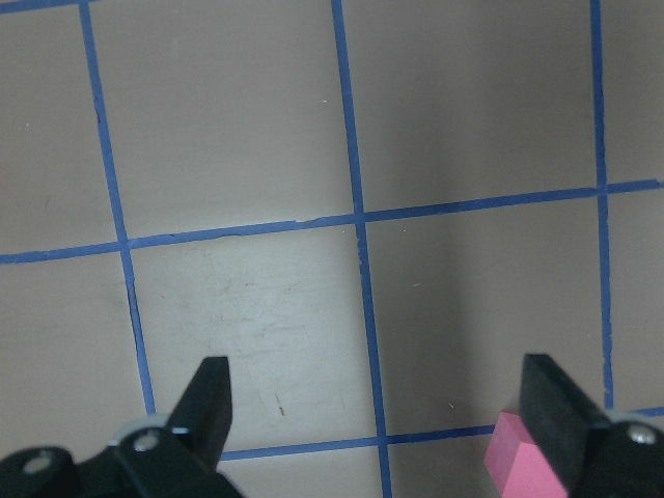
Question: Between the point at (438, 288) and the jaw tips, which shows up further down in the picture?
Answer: The jaw tips are further down in the picture.

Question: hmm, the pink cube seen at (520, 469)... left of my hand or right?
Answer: From the hand's current position, the pink cube seen at (520, 469) is to the right.

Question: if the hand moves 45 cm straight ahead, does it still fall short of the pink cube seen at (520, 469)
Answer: No

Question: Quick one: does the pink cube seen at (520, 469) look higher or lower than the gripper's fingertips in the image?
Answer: The pink cube seen at (520, 469) is lower in the image.

